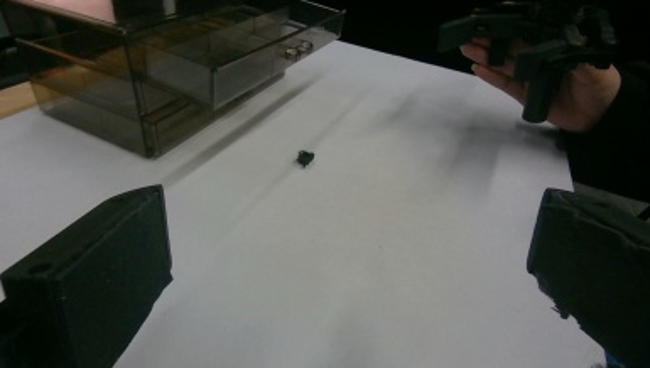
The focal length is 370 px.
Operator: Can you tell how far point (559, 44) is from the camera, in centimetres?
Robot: 28.9
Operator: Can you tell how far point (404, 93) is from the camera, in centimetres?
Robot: 49.2
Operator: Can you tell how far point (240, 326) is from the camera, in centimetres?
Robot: 20.5
